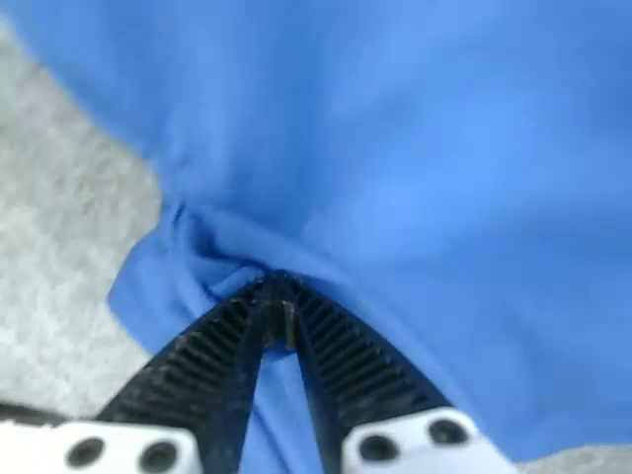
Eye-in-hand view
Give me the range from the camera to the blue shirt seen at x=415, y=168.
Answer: Roughly 113 mm from the viewpoint.
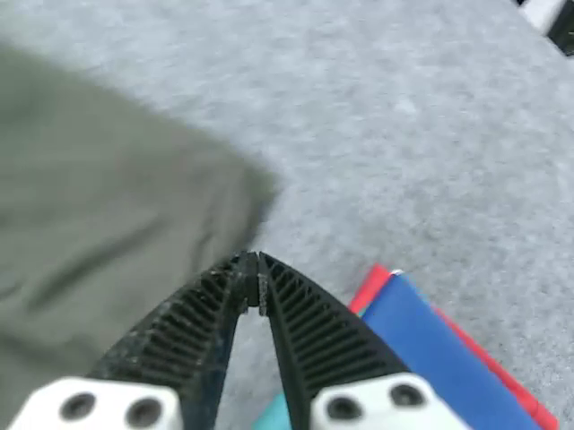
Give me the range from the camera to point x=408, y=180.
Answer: Roughly 271 mm from the viewpoint.
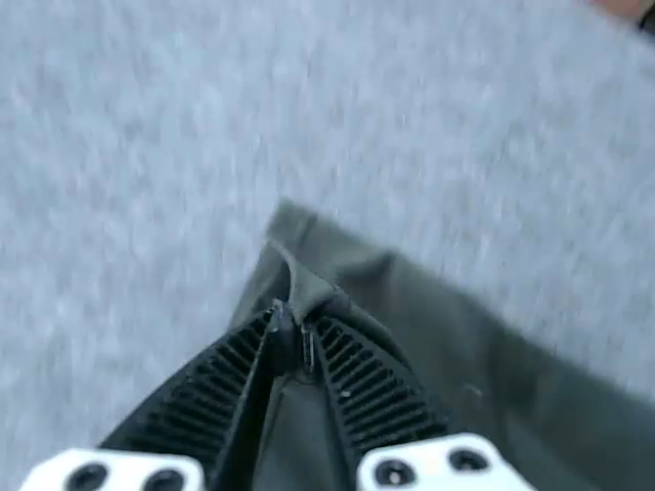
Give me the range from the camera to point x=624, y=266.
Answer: Roughly 234 mm from the viewpoint.
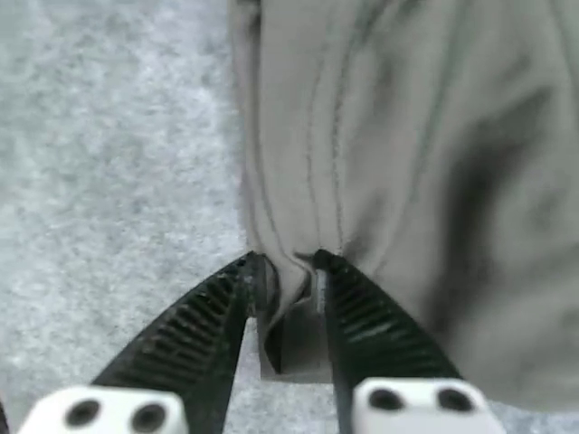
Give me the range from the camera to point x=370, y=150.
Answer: Roughly 107 mm from the viewpoint.
